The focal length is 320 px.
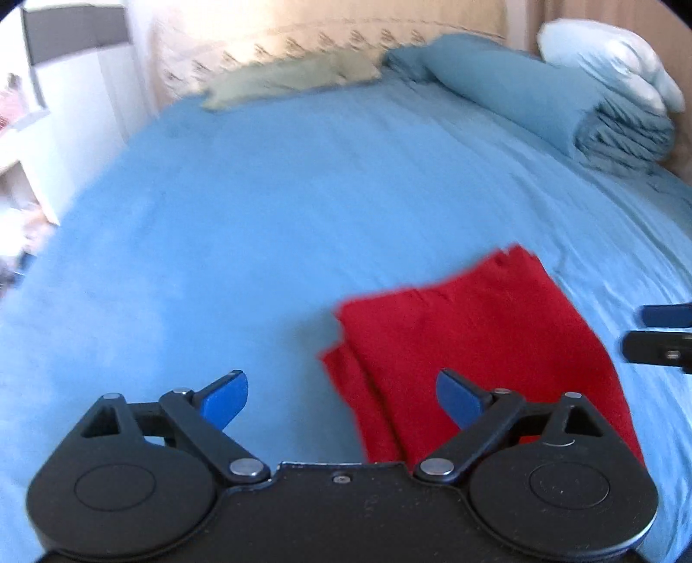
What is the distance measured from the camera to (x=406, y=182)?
0.457 metres

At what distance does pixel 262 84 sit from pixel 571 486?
1.276m

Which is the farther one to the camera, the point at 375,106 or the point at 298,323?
the point at 375,106

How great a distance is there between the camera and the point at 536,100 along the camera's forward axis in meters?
0.527

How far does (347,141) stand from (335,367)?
502 millimetres

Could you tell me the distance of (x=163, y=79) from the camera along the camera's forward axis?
1.101 m

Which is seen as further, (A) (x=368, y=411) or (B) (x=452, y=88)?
(B) (x=452, y=88)

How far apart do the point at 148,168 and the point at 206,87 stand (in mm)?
888

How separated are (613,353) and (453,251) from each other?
0.211 m

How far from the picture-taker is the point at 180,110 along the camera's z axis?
99.5cm

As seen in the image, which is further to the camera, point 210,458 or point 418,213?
point 418,213

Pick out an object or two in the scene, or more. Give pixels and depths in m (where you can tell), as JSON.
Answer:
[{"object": "white pillow", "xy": [606, 56]}, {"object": "green pillow", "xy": [294, 78], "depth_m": 0.956}, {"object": "folded blue blanket", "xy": [540, 100], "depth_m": 0.518}, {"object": "folded red cloth", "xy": [475, 338], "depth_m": 0.246}, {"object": "blue bedsheet", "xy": [259, 216], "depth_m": 0.421}]

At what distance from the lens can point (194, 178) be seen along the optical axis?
544mm

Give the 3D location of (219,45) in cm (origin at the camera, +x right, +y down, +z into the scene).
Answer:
(-58.1, -117.8, 104.7)

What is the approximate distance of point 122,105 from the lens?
97.1cm

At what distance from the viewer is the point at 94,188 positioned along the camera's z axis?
575 millimetres

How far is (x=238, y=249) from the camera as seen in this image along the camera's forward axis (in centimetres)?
37.4

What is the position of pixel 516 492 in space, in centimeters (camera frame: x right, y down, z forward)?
(3.3, 3.7, 4.8)
